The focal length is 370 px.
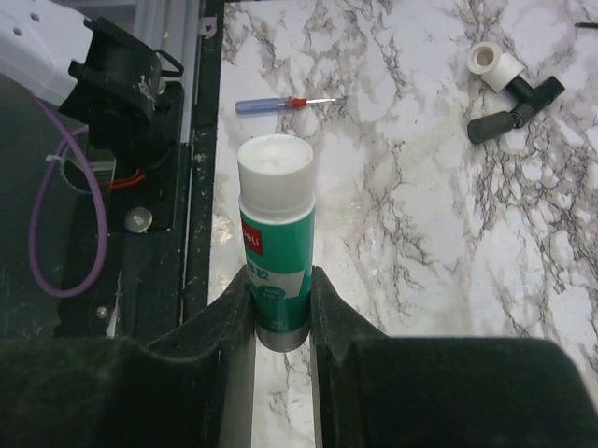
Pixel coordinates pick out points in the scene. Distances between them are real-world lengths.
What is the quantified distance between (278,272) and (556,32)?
0.57 m

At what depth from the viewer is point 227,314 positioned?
0.306ft

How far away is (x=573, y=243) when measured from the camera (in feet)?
1.23

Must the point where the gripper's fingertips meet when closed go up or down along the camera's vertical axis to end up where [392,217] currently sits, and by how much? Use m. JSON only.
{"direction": "up", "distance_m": 0.029}

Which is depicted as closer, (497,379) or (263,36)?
(497,379)

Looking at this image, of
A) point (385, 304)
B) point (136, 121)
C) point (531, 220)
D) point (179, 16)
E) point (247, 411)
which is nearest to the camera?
point (247, 411)

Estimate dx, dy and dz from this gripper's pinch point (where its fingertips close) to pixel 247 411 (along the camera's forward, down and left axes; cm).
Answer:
(-4.3, 3.4, 1.0)

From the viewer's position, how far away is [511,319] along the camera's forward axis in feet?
1.15

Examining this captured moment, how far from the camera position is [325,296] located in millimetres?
107

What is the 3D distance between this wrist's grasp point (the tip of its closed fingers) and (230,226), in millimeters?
259

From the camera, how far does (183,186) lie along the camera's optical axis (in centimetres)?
41.7

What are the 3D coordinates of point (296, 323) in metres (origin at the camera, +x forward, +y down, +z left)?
(0.118, 0.031, 0.002)

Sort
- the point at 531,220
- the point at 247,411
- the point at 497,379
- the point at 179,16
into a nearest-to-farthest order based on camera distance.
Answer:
the point at 497,379
the point at 247,411
the point at 531,220
the point at 179,16

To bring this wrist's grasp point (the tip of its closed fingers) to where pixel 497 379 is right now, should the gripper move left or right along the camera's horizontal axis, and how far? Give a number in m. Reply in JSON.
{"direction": "right", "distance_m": 0.022}

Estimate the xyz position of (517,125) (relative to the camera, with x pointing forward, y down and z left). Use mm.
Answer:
(418, -117, -248)

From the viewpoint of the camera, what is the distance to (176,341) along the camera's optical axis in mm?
75

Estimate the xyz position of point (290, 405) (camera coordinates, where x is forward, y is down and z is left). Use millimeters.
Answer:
(333, 164, 11)

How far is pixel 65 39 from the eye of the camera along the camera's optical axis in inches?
11.15

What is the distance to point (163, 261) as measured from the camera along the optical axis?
387 millimetres

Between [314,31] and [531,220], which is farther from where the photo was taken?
[314,31]

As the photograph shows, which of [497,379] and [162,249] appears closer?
[497,379]

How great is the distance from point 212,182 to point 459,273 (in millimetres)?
290

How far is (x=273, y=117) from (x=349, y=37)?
16.0 centimetres

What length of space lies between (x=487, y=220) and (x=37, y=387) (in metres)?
0.42

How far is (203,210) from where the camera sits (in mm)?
420

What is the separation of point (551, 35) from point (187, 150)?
49.2 centimetres

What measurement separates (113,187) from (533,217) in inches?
18.20
